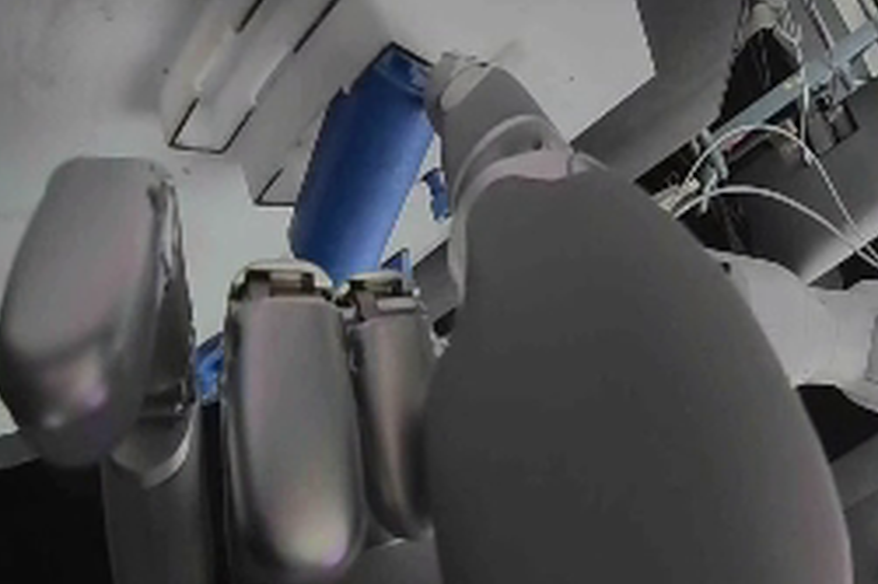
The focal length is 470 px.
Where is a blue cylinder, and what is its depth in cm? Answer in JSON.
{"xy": [365, 162], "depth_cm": 12.8}
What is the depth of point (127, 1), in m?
0.084
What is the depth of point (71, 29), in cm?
7.9
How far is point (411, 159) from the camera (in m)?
0.136
